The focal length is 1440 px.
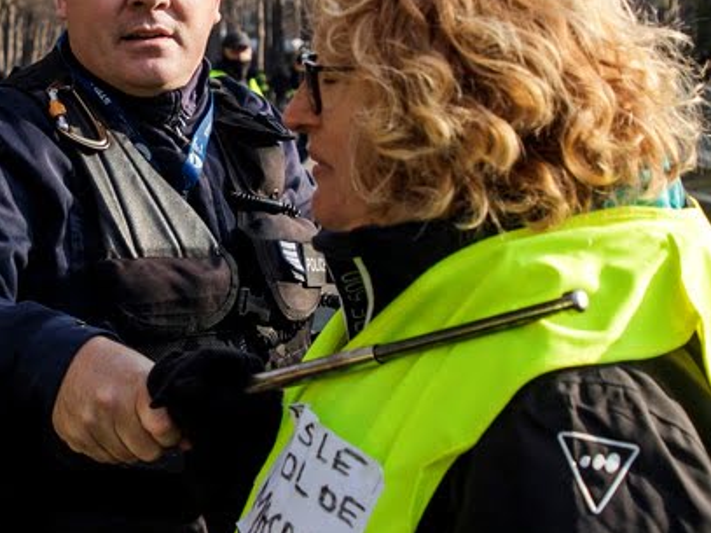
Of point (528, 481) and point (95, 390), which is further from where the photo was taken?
point (95, 390)

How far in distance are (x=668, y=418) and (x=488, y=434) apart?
17 centimetres

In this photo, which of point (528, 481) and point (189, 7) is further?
point (189, 7)

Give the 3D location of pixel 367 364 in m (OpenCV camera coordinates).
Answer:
(0.01, 0.10, 1.45)

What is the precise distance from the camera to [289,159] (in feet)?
8.69

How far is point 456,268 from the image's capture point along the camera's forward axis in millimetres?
1424

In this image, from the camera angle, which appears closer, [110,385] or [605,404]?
[605,404]

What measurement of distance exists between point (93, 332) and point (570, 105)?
0.60 metres

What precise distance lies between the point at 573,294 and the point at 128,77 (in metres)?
1.22

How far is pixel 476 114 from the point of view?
1.48 metres

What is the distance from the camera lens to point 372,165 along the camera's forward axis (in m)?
1.56

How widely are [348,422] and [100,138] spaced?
0.93 metres

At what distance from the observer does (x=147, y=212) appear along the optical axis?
7.29 ft

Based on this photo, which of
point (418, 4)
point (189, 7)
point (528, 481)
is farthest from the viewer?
point (189, 7)

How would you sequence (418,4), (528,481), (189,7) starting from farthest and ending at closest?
(189,7)
(418,4)
(528,481)

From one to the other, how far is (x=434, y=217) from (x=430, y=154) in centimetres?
7

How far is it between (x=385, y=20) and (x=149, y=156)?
86cm

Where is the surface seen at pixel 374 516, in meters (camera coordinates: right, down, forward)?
(0.02, 0.24, 1.37)

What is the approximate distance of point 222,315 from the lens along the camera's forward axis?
7.36 ft

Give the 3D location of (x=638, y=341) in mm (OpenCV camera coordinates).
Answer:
(259, 69, 1347)

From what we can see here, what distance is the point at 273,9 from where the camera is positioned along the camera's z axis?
61599mm

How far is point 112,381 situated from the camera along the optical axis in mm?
1565

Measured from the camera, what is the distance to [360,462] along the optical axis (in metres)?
1.40
